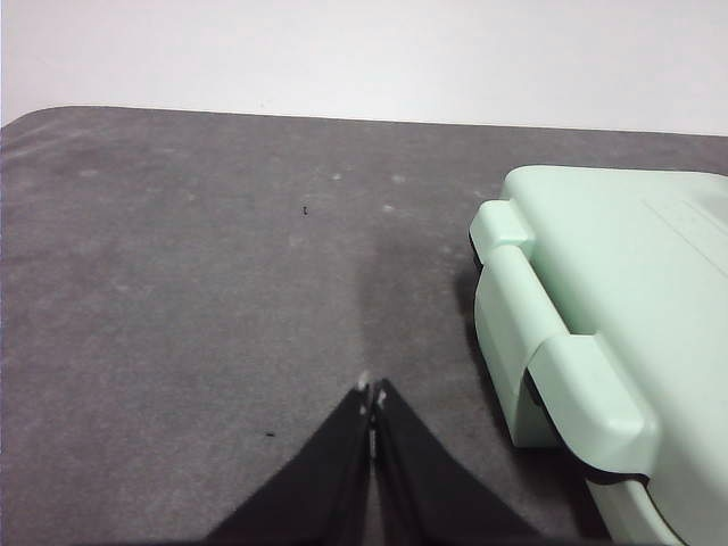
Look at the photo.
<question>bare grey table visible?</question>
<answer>Yes</answer>
